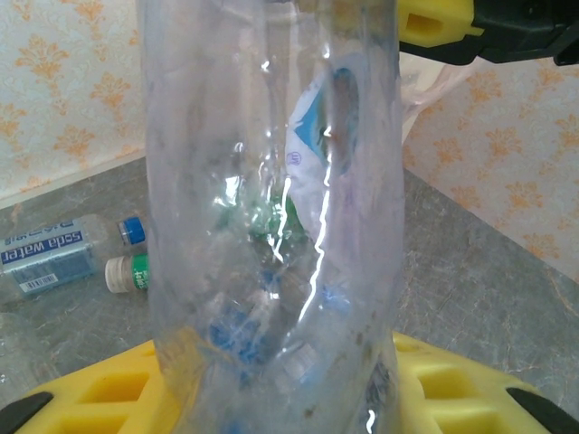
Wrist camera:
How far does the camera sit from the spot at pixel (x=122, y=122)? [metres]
about 0.57 m
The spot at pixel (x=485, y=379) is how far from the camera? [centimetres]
about 6 cm
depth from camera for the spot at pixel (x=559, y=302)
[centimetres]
about 48 cm
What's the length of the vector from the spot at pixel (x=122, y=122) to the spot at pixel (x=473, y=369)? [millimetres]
about 610 mm
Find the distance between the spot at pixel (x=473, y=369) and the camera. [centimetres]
about 7 cm
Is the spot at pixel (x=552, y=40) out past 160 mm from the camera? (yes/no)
no
